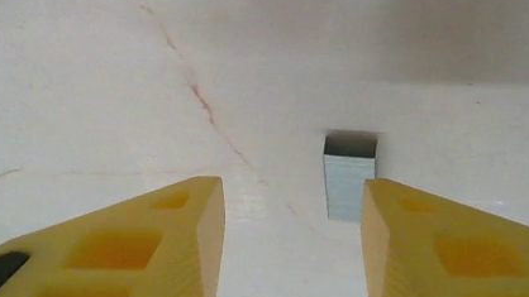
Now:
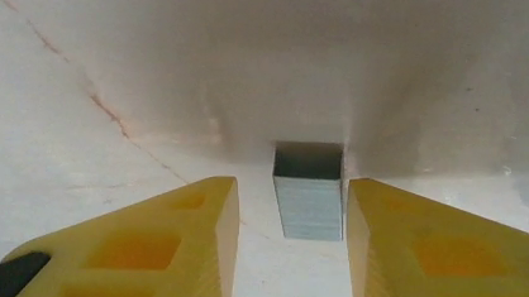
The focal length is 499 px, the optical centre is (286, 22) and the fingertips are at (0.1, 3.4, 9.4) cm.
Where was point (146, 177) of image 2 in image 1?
[218, 161]
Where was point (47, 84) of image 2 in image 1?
[161, 75]
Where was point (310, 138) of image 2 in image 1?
[356, 127]
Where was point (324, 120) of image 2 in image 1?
[365, 111]
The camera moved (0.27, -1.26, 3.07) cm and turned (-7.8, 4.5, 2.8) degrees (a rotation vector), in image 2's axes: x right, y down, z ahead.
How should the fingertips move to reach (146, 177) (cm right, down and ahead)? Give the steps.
In image 1: (218, 161)
Lens distortion: small
With the camera's turn undone = (218, 161) rotated by (7.8, -4.5, -2.8) degrees = (185, 95)
Parallax in y = 95 - 177 = -82 px
Pixels from centre = 95 - 22 = 73 px
Depth = (focal length * move down - pixels from centre * move ahead) / parallax = (499 * (-1.26) - 73 * 3.07) / (-82) = (-628.74 - 224.11) / (-82) = -852.85 / (-82) = 10.4 cm
Right of the camera = (x - centre x) * depth / focal length = (146 - 286) * 10.4 / 499 = -2.9 cm
Down from the camera = (y - centre y) * depth / focal length = (177 - 22) * 10.4 / 499 = 3.2 cm
From the fingertips = (right, down, depth) - fingertips = (-2.9, 3.2, 10.4) - (0.1, 3.4, 9.4) = (-3.0, -0.2, 1.0) cm
Would the fingertips close on that exact spot? maybe
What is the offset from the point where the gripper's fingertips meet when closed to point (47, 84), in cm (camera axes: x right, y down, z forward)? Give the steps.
In image 1: (161, 75)
Lens distortion: small
With the camera's turn undone = (161, 75) rotated by (7.8, -4.5, -2.8) degrees = (120, 14)
Parallax in x = 120 - 47 = 73 px
Pixels from centre = 120 - 286 = -166 px
Depth = (focal length * move right - pixels from centre * move ahead) / parallax = (499 * 0.27 - (-166) * 3.07) / 73 = (134.73 - (-509.62)) / 73 = 644.35 / 73 = 8.8 cm
Right of the camera = (x - centre x) * depth / focal length = (47 - 286) * 8.8 / 499 = -4.2 cm
Down from the camera = (y - centre y) * depth / focal length = (84 - 22) * 8.8 / 499 = 1.1 cm
From the fingertips = (right, down, depth) - fingertips = (-4.2, 1.1, 8.8) - (0.1, 3.4, 9.4) = (-4.3, -2.3, -0.6) cm
Would the fingertips close on that exact spot? no
